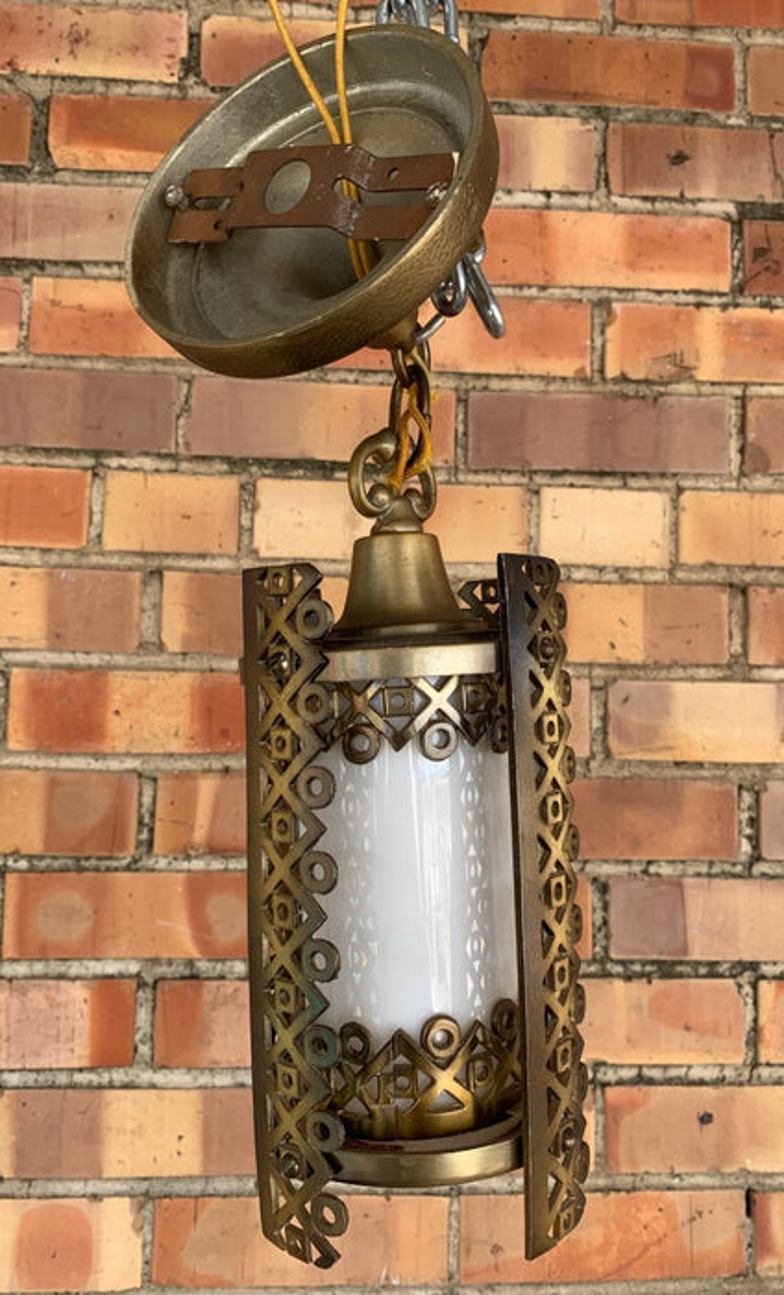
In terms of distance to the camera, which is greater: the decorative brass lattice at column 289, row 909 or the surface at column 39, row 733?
the surface at column 39, row 733
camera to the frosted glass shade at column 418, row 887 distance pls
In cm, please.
79.1 cm
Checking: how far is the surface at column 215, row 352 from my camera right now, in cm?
76.1 cm
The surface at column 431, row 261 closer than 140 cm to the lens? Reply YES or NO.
YES
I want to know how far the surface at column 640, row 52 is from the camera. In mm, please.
1169 mm
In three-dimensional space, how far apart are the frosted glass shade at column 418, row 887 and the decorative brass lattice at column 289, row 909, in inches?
2.0 in
